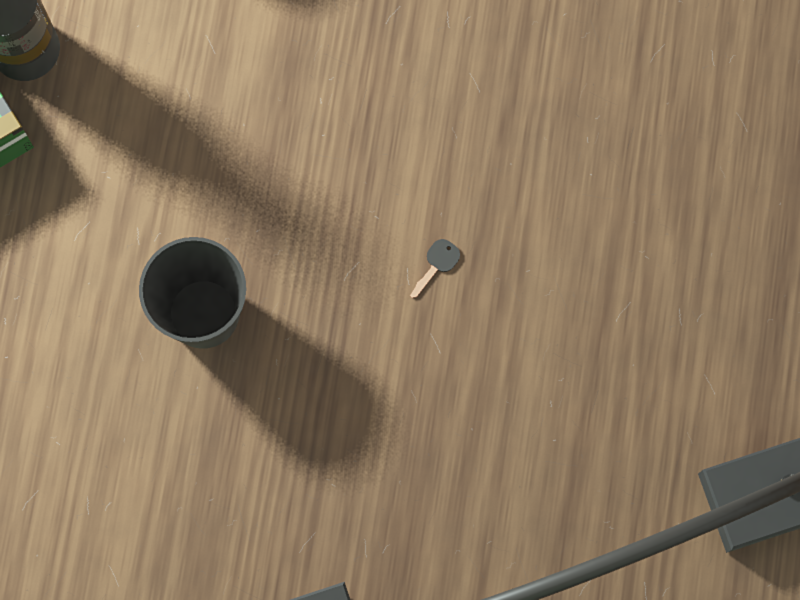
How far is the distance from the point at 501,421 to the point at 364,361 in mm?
125

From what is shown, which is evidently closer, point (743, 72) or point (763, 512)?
point (763, 512)

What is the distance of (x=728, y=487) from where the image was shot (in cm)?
166.4

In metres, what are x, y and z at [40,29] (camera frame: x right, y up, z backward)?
(-0.298, 0.224, -1.695)

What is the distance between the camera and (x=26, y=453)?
1.70 m

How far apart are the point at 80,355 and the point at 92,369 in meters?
0.02

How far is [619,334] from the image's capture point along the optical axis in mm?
1723

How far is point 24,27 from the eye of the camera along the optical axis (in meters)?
1.66

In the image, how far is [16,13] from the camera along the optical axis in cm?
163.3

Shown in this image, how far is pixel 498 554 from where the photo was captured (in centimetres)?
168.3

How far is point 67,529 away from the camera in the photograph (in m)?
1.69

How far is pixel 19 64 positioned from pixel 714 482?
677 mm

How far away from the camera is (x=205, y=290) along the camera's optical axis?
1727mm

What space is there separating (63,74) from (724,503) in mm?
671

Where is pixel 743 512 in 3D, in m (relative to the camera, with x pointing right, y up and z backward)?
(0.238, -0.147, -1.416)
